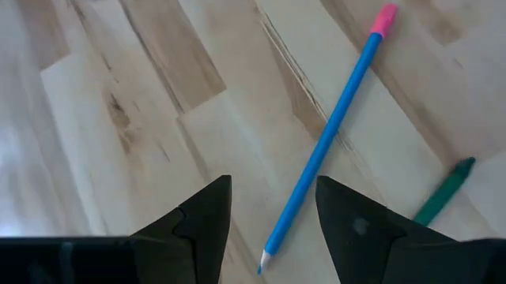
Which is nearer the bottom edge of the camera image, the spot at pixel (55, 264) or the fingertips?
The spot at pixel (55, 264).

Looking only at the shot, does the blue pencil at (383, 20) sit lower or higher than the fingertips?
Higher.

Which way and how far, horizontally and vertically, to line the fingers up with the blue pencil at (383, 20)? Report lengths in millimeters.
73 millimeters to the right, then 74 millimeters up.

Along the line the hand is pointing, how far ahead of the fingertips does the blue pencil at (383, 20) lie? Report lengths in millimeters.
85 millimeters.

